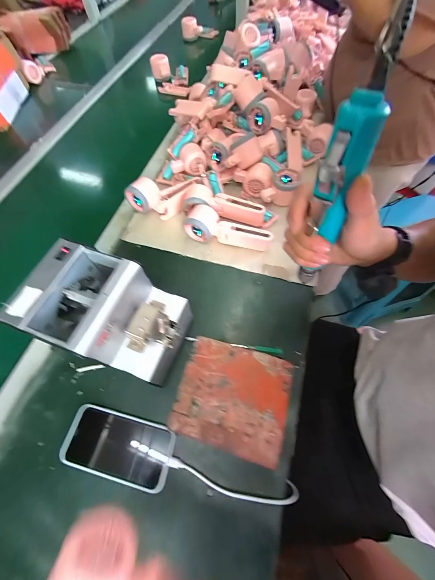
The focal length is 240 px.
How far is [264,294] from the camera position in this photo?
1.406 feet

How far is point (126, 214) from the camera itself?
1.693 ft

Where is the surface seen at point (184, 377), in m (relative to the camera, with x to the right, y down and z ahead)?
(-0.046, 0.122, 0.331)

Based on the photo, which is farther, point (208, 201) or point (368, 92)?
point (208, 201)

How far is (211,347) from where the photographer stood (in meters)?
0.349

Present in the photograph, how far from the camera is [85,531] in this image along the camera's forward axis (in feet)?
0.658

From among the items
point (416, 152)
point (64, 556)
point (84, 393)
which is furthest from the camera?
point (416, 152)

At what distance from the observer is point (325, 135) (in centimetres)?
54.5

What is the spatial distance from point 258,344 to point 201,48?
119.4cm

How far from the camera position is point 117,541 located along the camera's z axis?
7.76 inches

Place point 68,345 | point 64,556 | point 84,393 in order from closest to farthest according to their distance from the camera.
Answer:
point 64,556 → point 68,345 → point 84,393

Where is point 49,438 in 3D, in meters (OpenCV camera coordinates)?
(-0.239, 0.211, 0.337)

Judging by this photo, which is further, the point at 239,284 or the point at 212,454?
the point at 239,284

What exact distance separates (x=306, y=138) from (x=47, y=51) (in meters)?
1.106

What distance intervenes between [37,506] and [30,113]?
1034 mm

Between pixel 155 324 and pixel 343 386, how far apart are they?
472 millimetres

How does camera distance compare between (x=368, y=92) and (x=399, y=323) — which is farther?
(x=399, y=323)

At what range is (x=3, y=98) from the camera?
680 millimetres

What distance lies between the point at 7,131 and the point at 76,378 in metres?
0.804

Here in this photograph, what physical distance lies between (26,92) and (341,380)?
1.242m

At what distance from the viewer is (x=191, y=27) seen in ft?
2.883

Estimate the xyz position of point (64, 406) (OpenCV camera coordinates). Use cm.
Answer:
(-22.9, 17.4, 35.5)

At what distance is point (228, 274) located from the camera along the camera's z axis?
44.7 centimetres
